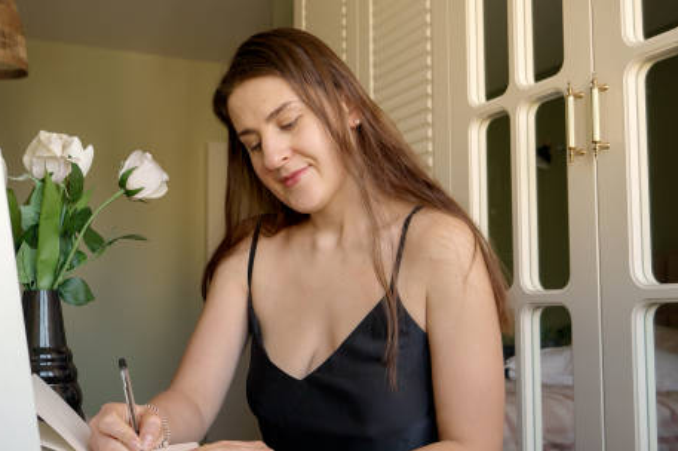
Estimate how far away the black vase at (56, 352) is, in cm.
121.6
